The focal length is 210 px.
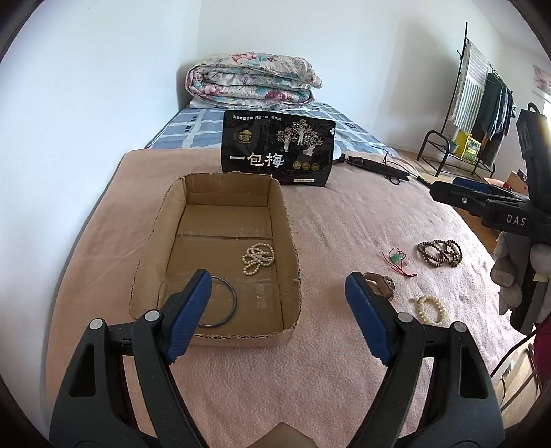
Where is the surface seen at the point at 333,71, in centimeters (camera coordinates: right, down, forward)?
(45.8, -115.9, 136.5)

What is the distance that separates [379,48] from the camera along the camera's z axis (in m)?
1.22

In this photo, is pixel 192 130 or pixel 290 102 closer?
pixel 192 130

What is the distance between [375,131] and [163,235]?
2.06 m

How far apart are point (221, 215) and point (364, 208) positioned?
29.3 centimetres

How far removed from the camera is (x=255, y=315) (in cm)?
23.2

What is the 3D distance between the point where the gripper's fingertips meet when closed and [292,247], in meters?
0.12

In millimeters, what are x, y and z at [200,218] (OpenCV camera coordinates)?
(-127, 2, 342)

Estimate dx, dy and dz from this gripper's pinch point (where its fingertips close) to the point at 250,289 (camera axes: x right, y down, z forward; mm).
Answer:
(-32, 56, 127)

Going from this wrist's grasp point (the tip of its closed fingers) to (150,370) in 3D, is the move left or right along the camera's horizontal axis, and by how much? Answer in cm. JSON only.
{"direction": "left", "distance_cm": 3.8}

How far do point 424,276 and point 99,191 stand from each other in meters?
0.69

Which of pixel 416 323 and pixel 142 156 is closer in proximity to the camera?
pixel 416 323

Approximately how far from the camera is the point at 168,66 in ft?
2.20

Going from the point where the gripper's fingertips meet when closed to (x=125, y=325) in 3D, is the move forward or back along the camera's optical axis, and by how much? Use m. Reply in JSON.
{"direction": "back", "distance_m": 0.067}

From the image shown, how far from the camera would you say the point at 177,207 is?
32.4 cm

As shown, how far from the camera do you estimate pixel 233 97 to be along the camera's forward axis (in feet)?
3.24

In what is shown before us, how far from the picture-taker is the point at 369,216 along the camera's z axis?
0.41 m

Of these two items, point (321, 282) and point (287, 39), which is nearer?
point (321, 282)

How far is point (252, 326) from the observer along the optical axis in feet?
0.73

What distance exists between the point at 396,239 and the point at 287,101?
3.288 ft

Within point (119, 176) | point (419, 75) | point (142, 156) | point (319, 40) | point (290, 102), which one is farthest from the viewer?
point (419, 75)

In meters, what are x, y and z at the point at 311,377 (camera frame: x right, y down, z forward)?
(0.039, 0.178, 0.185)

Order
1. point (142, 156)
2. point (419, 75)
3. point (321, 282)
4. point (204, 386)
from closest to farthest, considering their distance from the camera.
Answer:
point (204, 386), point (321, 282), point (142, 156), point (419, 75)

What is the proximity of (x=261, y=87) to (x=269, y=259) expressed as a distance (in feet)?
3.42

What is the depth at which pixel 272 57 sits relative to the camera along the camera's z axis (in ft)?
2.95

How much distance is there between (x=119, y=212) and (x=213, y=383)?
342 mm

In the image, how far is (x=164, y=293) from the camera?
23.1 centimetres
